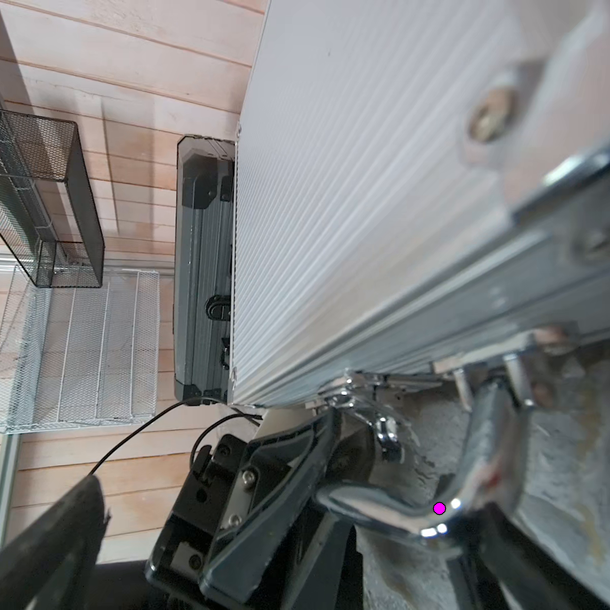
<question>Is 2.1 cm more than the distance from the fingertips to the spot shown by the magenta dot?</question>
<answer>No.</answer>
